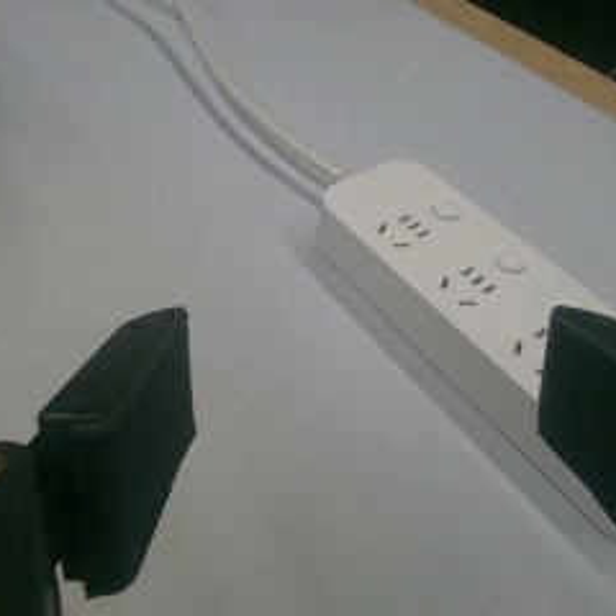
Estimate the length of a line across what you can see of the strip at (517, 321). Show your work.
Real size ~ 7.2 cm
Opposite edges: (455, 385), (564, 273)
Size in pixels = sqrt((564 - 455)**2 + (385 - 273)**2) = 156 px
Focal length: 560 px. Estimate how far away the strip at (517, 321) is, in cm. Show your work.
Distance from the camera = focal length * real size / size in pixels = 560 * 7.2 / 156 = 25.8 cm
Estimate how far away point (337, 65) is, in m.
0.43
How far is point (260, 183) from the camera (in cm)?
32.8
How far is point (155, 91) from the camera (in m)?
0.39
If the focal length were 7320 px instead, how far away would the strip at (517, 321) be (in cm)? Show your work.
Distance from the camera = focal length * real size / size in pixels = 7320 * 7.2 / 156 = 337.8 cm
